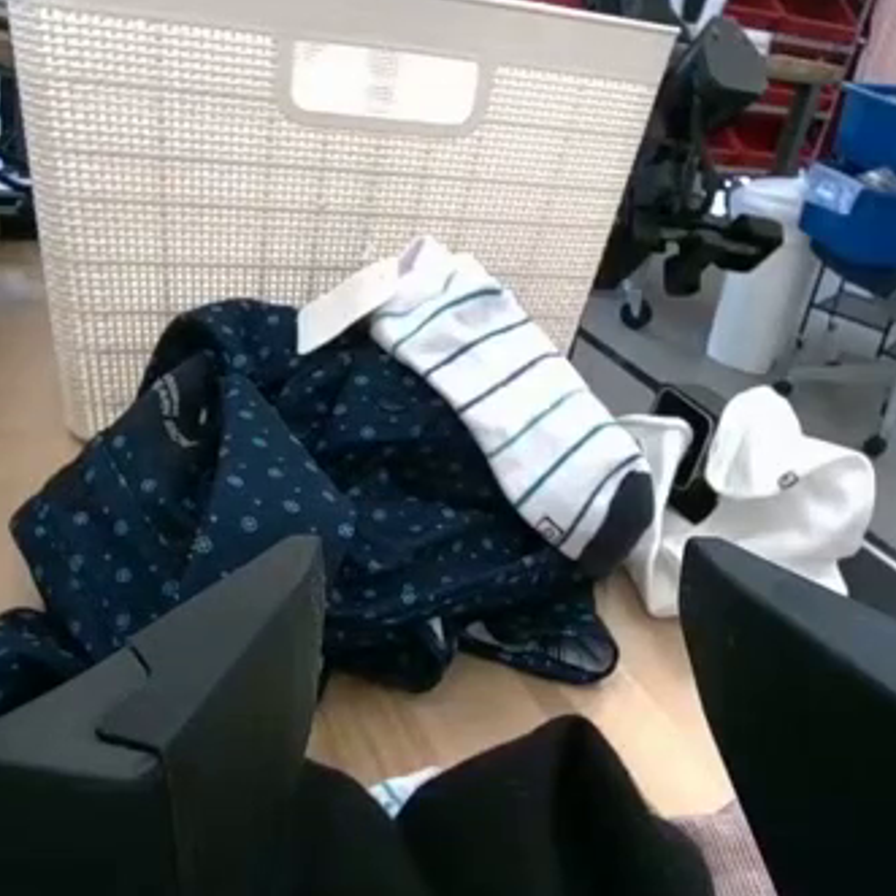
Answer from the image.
One person says the white sock @ (775, 485) is left of the striped sock @ (518, 420) in the camera view; another says right. Which word did the correct person use: left or right?
1) left
2) right
2) right
Viewing this image upside down (turned, not mirrored), which side of the white sock @ (775, 485) is the striped sock @ (518, 420) on, right or left?
1) right
2) left
1) right
